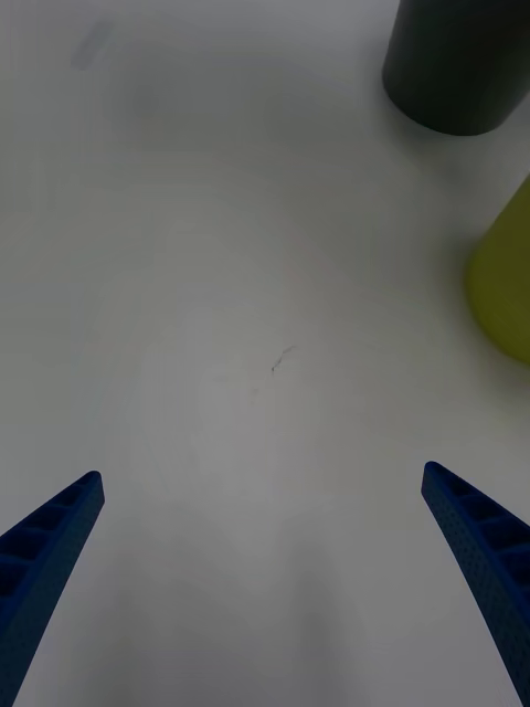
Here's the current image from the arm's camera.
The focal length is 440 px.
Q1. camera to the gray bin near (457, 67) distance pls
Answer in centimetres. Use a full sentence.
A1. Along the camera's viewing axis, the gray bin near (457, 67) is 41.7 cm out.

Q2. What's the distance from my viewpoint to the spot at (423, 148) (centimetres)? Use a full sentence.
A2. The camera sees the spot at (423, 148) at a depth of 47.5 cm.

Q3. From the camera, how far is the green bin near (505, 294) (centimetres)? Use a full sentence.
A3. Judging by eye, the green bin near (505, 294) is 35.1 cm from the camera.

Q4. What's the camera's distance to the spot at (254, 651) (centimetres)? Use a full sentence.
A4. From the lens, the spot at (254, 651) is about 27.6 cm away.

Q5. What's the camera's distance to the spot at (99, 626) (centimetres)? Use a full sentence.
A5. The spot at (99, 626) is at a depth of 27.1 cm.

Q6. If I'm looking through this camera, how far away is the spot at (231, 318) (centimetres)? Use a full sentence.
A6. From the lens, the spot at (231, 318) is about 36.6 cm away.

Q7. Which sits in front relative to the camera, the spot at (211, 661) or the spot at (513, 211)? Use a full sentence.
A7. Weighing the spot at (211, 661) against the spot at (513, 211) for camera distance, the nearer is the spot at (211, 661).

